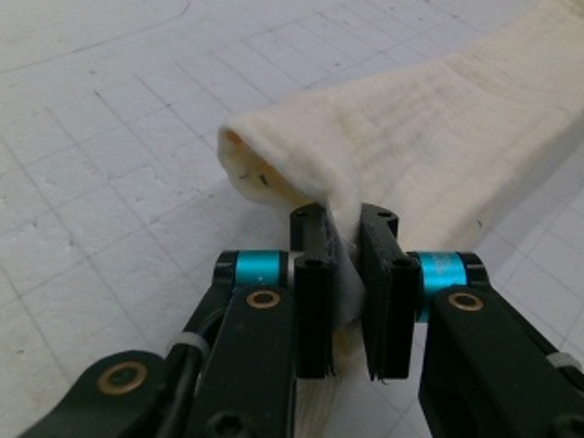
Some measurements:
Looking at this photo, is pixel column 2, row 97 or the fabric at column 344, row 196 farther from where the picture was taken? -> pixel column 2, row 97
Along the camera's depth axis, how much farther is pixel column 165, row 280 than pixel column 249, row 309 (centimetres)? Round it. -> Depth difference is 6 centimetres.
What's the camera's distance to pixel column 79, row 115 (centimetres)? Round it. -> It's about 16 centimetres away.
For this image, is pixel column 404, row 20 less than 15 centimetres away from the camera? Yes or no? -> No.
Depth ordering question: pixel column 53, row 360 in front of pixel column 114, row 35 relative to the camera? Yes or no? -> Yes.
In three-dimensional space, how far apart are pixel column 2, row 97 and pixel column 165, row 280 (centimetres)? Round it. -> The distance is about 11 centimetres.
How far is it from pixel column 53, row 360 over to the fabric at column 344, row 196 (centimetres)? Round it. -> roughly 9 centimetres
